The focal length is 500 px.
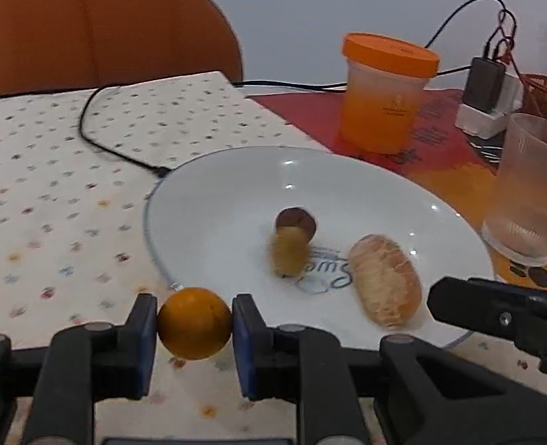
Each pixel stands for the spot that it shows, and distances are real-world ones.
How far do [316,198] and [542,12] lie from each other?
65.9cm

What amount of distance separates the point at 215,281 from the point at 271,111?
30.1 cm

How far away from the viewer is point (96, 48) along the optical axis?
26.46 inches

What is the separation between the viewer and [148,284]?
27.6cm

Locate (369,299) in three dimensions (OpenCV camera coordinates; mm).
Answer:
(56, 44, 278)

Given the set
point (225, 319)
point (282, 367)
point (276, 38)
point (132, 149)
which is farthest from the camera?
point (276, 38)

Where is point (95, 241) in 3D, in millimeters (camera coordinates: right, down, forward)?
(-110, 13, 294)

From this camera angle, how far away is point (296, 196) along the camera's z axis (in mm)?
357

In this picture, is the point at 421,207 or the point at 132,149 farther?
the point at 132,149

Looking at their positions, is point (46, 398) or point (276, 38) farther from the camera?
point (276, 38)

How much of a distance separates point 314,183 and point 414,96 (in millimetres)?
191

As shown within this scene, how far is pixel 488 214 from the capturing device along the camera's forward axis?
0.39 meters

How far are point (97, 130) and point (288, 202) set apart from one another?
20.7 centimetres

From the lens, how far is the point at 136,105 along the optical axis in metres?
0.49

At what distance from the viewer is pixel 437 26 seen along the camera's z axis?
35.67 inches

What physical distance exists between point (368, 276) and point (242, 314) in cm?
16.8

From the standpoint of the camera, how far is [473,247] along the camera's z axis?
11.77 inches

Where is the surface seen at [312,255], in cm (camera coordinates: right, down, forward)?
(2.5, 2.1, 31.7)

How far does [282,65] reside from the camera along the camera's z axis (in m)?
1.35

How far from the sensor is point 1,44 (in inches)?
19.43

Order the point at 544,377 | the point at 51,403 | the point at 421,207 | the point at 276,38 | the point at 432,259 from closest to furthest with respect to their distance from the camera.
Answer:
the point at 51,403 → the point at 544,377 → the point at 432,259 → the point at 421,207 → the point at 276,38

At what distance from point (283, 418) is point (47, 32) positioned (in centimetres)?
58.4

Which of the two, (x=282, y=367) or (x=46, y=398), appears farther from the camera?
(x=282, y=367)
